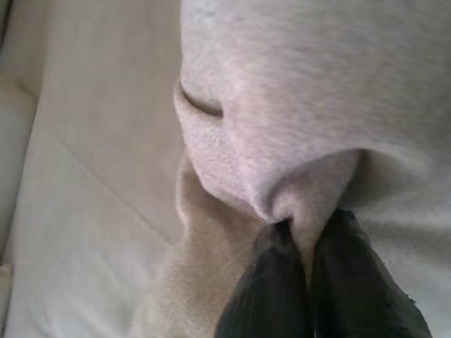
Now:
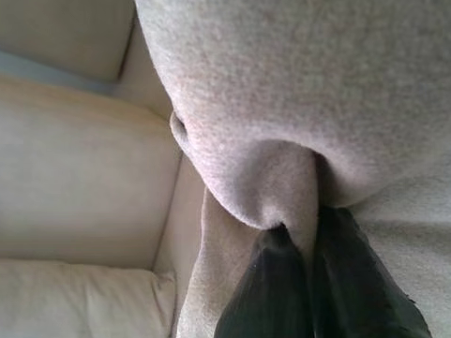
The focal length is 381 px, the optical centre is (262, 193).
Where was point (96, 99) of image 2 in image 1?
out of view
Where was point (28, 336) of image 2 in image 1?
out of view
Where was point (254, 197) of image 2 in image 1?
moved
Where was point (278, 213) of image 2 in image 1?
moved
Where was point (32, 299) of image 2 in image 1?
out of view
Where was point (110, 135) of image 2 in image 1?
out of view
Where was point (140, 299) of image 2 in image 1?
out of view
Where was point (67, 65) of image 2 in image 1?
out of view
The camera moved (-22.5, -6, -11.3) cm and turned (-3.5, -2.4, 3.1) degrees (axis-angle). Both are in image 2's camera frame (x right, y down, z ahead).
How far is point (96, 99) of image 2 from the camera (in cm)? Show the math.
In image 1: out of view, so can't triangulate
Depth ≈ 78.7 cm
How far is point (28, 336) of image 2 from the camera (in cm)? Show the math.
In image 1: out of view, so can't triangulate
Depth ≈ 67.4 cm
